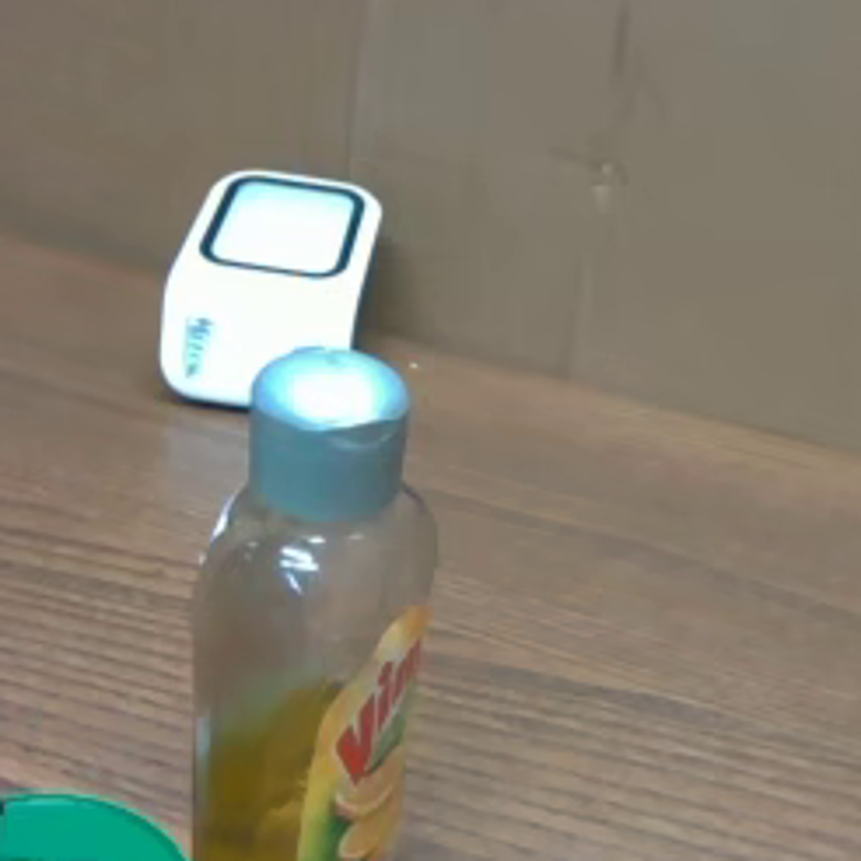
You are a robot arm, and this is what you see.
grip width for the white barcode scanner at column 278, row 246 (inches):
3.5
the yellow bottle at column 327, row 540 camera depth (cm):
22.3
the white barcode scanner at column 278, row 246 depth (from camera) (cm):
56.4
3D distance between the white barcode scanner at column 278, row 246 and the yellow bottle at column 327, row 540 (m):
0.373
